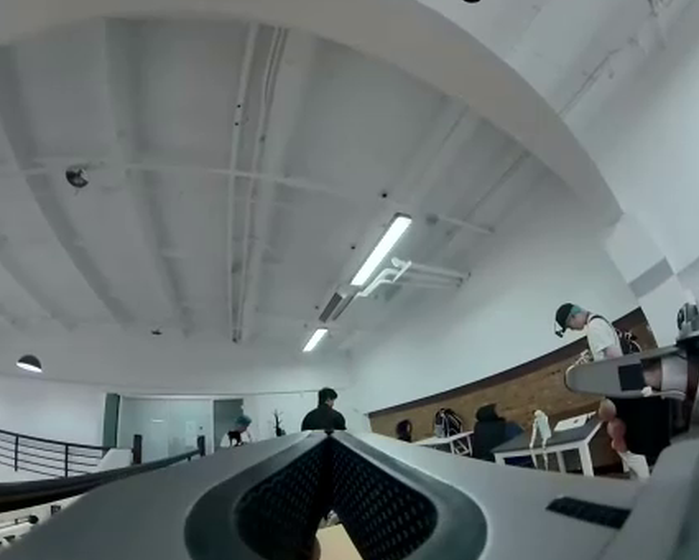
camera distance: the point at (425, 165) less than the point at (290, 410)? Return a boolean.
true
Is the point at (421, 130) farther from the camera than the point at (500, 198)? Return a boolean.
false
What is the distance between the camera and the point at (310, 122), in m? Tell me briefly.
It's about 1.93 meters away.
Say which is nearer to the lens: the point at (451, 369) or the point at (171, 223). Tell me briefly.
Pretty sure it's the point at (171, 223).
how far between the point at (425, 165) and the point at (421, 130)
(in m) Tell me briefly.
~0.32 meters
